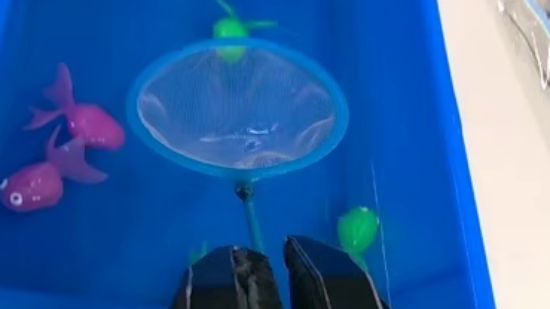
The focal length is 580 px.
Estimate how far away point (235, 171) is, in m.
0.190
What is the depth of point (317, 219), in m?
0.267
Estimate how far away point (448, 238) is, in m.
0.221
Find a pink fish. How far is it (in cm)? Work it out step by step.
Position in the image: (33, 187)
Edge pixels: (21, 212), (83, 150)
Apparent size = √((83 - 21)² + (212 - 150)²) = 88 px
Physical size ≈ 3.4 cm
Depth = focal length × physical size / apparent size = 580 × 3.4 / 88 = 22.4 cm
